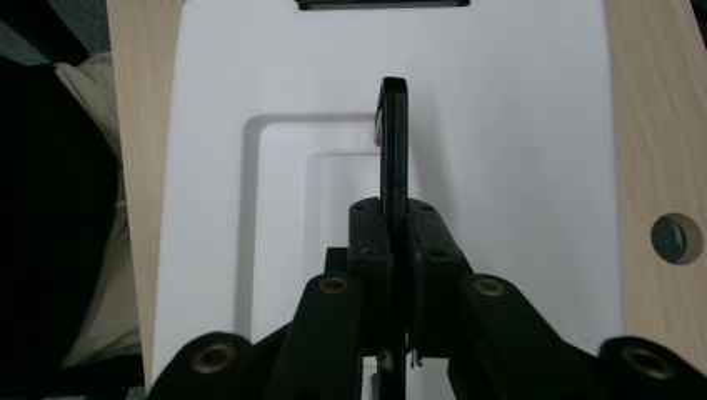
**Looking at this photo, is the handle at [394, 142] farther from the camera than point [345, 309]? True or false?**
true

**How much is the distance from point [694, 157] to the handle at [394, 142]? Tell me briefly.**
Close to 41.3cm.

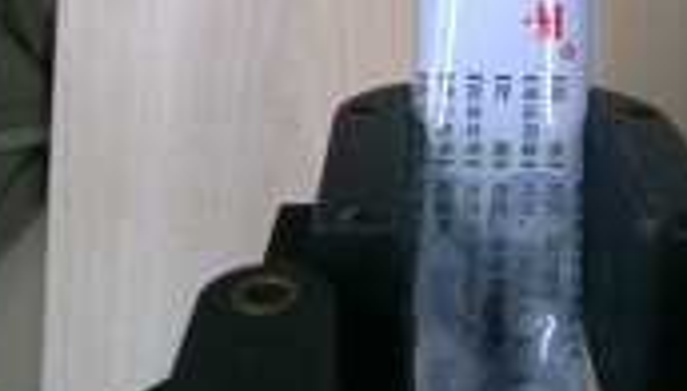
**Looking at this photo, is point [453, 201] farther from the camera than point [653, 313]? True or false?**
true

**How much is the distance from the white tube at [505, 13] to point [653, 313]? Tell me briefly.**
Close to 3.7cm.

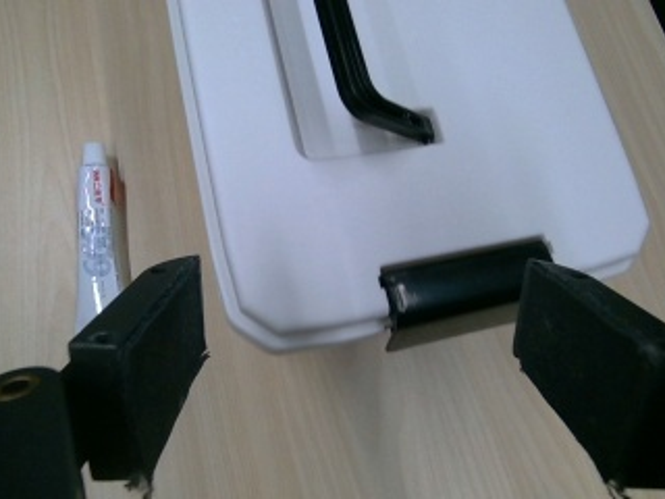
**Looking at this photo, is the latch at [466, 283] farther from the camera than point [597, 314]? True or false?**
true

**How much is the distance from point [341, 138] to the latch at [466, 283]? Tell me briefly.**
Close to 7.2cm.

